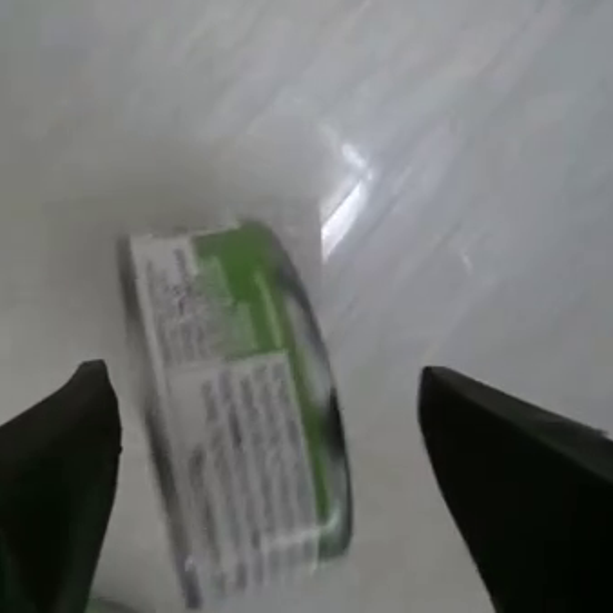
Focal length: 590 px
What distance is the green-labelled tin at (238,390) from the robot's fingertips in inches? Answer: about 0.4 inches
